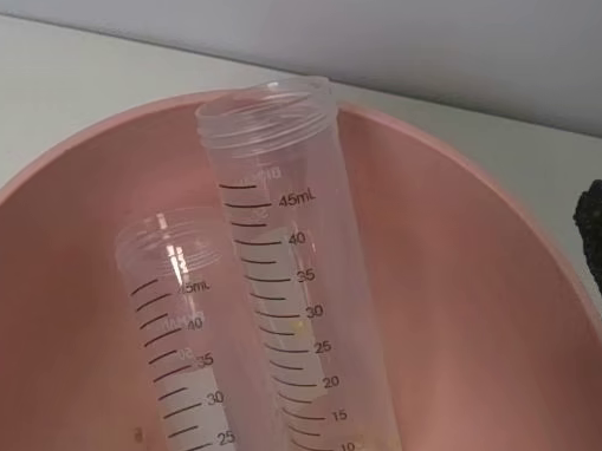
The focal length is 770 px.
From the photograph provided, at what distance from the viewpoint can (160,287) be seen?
188mm

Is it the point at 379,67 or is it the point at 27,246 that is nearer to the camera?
the point at 27,246

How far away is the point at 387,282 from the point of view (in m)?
0.216

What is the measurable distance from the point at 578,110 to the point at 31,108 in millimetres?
195

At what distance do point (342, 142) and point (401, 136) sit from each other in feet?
0.050

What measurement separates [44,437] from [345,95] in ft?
0.531

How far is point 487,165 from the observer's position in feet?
0.915

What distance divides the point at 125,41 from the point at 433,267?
0.147 m

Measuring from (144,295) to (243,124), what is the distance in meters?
0.049

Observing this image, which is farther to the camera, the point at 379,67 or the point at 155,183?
the point at 379,67

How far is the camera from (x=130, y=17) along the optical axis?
0.881ft

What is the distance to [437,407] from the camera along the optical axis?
213mm

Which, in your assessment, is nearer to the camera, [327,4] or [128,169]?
[128,169]

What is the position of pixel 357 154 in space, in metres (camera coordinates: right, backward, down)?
(0.014, -0.198, -0.018)

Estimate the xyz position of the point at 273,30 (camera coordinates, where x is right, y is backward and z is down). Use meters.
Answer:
(-0.010, -0.264, -0.067)

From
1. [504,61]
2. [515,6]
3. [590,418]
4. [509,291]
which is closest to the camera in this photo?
[590,418]

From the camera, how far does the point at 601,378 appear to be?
0.167 m

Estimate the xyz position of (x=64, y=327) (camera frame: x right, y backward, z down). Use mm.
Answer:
(-63, -198, 27)

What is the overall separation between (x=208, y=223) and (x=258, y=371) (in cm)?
4.1

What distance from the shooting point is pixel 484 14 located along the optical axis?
0.246 m

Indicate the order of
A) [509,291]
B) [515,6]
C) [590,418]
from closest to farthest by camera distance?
[590,418] → [509,291] → [515,6]

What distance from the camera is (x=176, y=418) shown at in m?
0.190

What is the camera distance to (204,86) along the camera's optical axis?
0.901ft
